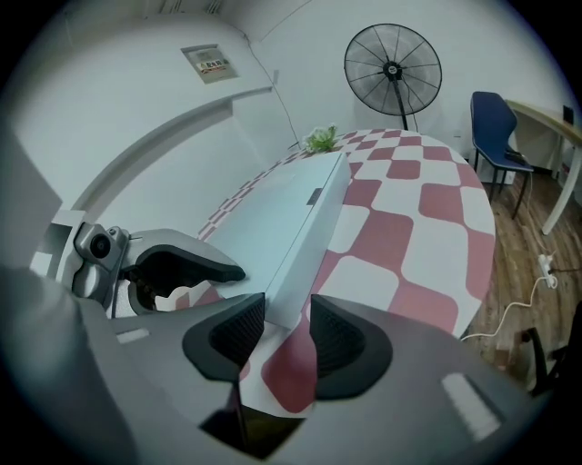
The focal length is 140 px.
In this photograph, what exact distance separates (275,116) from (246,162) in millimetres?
689

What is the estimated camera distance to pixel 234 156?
1194 millimetres

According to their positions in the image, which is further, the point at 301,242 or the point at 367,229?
the point at 367,229

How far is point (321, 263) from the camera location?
172mm

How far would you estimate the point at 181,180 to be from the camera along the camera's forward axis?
35.42 inches

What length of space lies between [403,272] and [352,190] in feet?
0.582

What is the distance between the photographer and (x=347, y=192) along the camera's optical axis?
9.71 inches

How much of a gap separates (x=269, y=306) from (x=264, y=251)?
0.054 meters

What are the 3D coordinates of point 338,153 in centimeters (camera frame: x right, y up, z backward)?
(9.9, 14.7, -24.4)

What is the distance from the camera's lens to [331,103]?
115.7cm

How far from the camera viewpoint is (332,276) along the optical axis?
15.2 centimetres

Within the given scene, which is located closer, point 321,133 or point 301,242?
point 301,242

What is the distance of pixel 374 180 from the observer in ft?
0.761

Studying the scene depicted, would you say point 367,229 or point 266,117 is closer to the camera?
point 367,229

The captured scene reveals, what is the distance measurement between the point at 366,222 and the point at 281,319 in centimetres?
16.1

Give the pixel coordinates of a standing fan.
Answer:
(394,67)

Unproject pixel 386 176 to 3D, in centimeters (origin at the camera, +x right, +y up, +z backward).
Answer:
(18.5, 9.9, -22.2)

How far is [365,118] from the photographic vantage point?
1103mm
